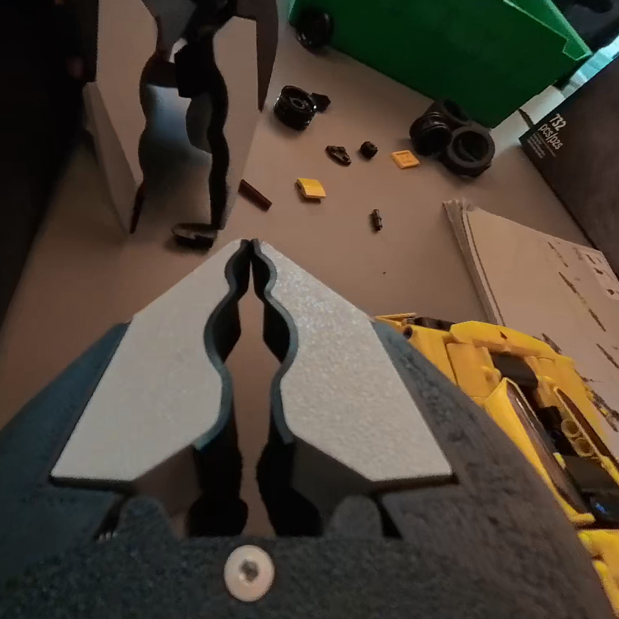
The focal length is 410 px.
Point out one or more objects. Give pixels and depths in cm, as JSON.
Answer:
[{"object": "green bin", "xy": [430, 7], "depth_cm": 37.9}, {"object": "booklet", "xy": [553, 301], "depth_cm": 35.0}, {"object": "wheel", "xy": [293, 107], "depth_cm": 29.4}]

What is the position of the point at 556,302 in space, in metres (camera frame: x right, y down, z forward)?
(0.186, -0.007, 0.353)

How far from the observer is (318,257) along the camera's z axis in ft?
0.83

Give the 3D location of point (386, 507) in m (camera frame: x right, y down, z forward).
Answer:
(0.010, 0.029, 0.064)

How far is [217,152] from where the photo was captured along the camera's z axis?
8.00 inches

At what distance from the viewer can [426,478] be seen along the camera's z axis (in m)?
0.07

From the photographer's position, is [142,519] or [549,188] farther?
[549,188]

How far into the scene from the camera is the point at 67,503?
0.190 feet

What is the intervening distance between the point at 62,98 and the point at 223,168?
0.297ft

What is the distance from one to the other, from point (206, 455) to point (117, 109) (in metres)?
0.16

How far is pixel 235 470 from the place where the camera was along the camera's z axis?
0.542 feet

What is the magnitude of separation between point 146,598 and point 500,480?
0.173 feet

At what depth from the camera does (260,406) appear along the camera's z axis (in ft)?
0.61

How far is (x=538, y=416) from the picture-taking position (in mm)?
205

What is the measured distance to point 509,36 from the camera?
40.2 centimetres

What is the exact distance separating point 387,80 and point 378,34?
1.81 inches
